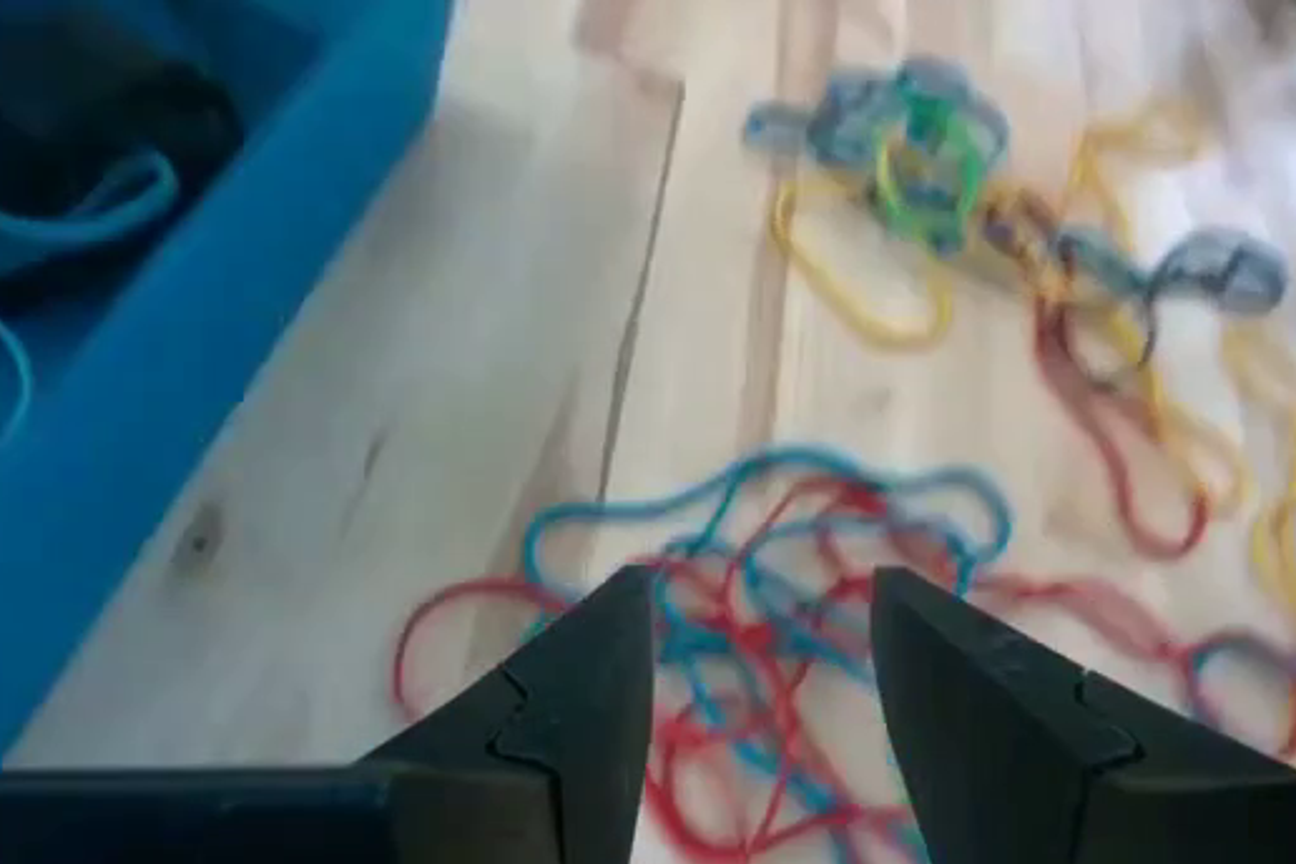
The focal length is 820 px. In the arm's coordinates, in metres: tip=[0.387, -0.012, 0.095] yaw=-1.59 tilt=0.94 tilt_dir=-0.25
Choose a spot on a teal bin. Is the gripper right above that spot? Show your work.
Teal bin: at (13, 531)
Going straight down, the gripper lands at: (624, 747)
Offset right in the image ≈ -0.106 m
Offset up in the image ≈ 0.014 m
Image right, in the arm's axes = (cos(yaw), sin(yaw)) = (cos(-1.59), sin(-1.59)) = (-0.019, -1.000)
Image up, in the arm's axes = (-sin(yaw), cos(yaw)) = (1.000, -0.019)
Move = offset right · image right + offset up · image up = -0.106 · (-0.019, -1.000) + 0.014 · (1.000, -0.019) = (0.016, 0.106) m
Goal = tip + move = (0.387, -0.012) + (0.016, 0.106) = (0.403, 0.094) m
Length of the move = √(0.016² + 0.106²) = 0.107 m
Lined up (within 0.02 m)? 0.107 ≥ 0.02, so no
